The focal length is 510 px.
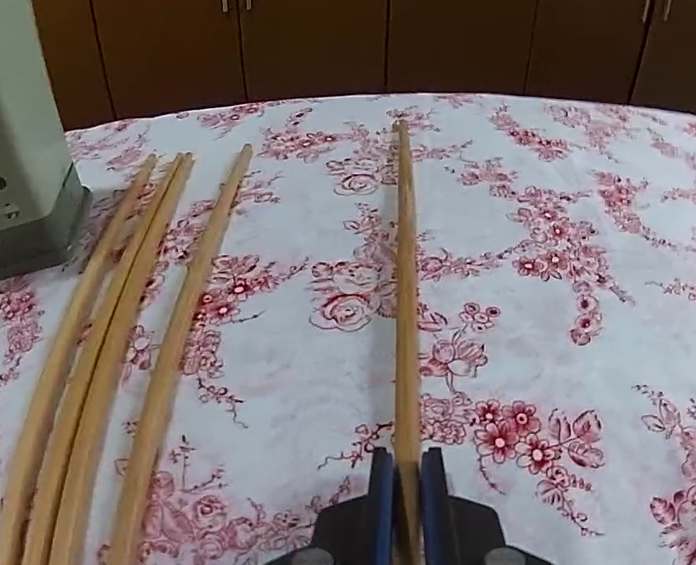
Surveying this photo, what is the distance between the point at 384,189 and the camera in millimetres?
226

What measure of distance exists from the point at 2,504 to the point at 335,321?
12.9 centimetres

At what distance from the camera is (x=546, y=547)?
4.26 inches

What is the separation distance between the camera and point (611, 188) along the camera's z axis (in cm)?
23.4

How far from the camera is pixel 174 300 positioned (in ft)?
0.589

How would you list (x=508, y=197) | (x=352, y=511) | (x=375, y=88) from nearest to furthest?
(x=352, y=511), (x=508, y=197), (x=375, y=88)

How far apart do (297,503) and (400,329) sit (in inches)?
2.62

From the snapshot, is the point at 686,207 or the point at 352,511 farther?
the point at 686,207

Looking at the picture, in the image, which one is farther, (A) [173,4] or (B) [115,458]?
(A) [173,4]

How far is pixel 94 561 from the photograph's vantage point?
4.29 inches

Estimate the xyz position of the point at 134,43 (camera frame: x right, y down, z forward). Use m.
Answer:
(-0.570, -0.637, 1.138)

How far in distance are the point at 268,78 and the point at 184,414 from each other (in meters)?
1.295

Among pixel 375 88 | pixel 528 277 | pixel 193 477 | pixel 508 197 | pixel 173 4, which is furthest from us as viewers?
pixel 375 88

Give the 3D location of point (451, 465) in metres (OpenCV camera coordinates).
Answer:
(0.028, 0.050, 0.128)

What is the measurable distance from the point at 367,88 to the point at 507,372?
132.3 centimetres

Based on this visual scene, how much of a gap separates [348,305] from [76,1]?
1.331 metres

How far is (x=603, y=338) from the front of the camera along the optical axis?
0.160 metres

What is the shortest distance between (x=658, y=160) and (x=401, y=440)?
0.251 m

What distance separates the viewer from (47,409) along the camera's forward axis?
14.2 centimetres

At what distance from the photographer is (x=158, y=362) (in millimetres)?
154

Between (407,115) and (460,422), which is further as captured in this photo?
(407,115)

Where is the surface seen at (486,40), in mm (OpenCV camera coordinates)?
(364, -690, 1261)

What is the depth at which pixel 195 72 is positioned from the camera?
1232mm
